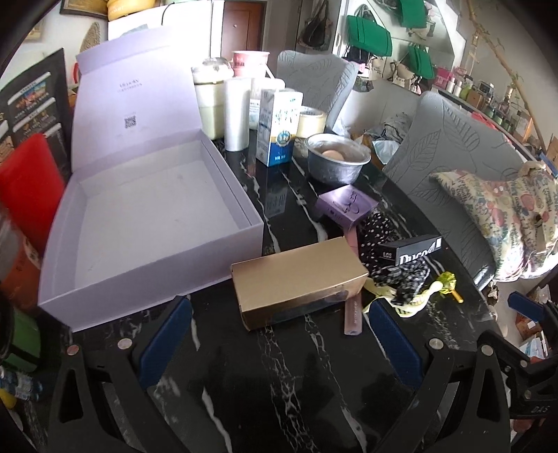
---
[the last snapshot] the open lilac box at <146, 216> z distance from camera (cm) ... 23.0
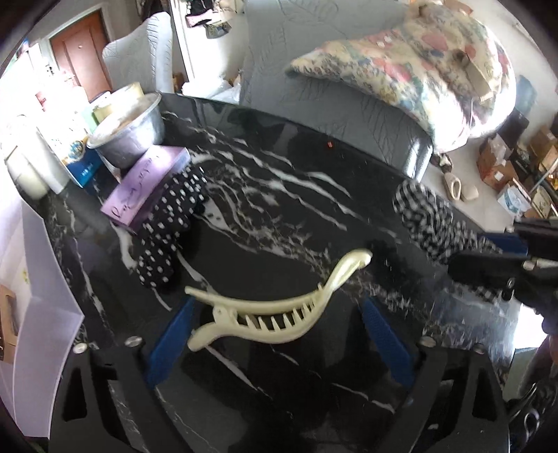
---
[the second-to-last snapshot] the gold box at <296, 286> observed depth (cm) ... 15.1
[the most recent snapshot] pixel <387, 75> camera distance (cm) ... 17.9
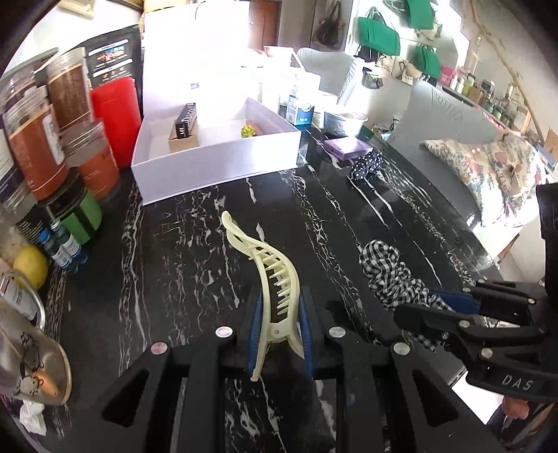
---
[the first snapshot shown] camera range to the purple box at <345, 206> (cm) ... 23.4
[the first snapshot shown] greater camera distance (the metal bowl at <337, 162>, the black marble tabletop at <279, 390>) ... metal bowl
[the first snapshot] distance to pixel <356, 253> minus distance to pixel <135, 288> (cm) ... 7.7
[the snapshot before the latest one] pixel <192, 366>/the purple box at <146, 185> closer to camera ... pixel <192, 366>
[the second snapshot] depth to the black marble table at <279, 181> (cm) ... 17.0
